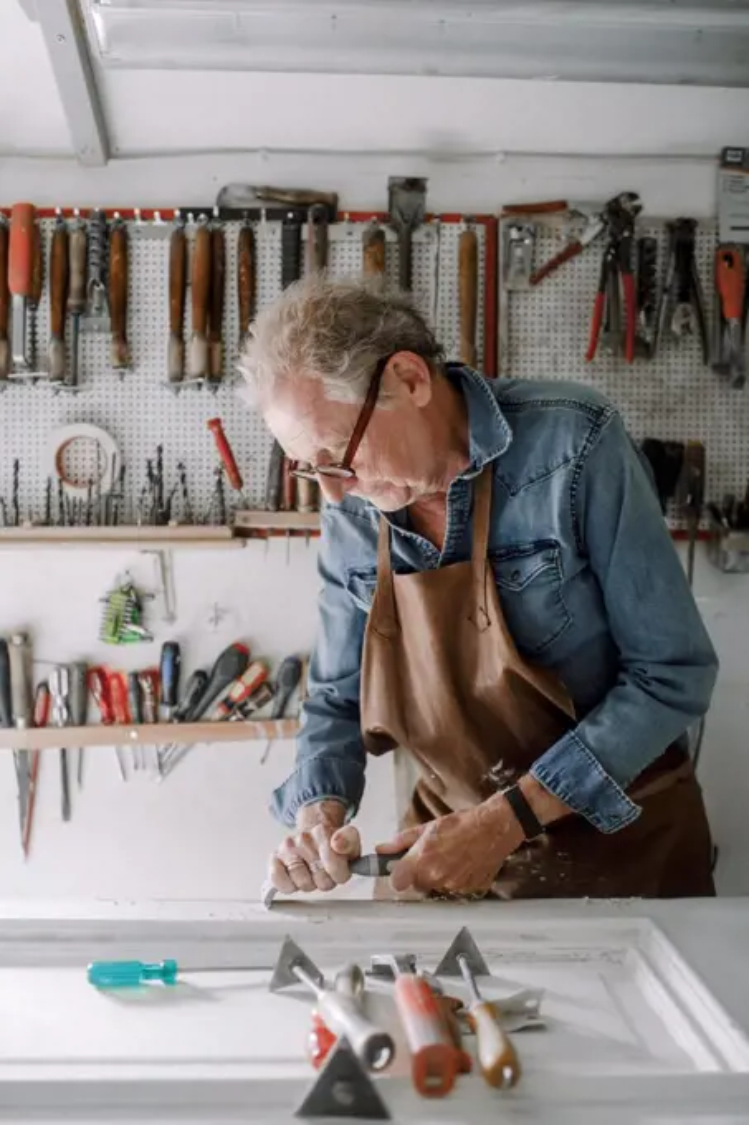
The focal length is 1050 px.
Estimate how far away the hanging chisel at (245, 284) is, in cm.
265.2
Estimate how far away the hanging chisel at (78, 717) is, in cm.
270.9
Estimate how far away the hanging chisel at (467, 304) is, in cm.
266.8
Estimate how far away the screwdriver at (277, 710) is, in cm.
272.9
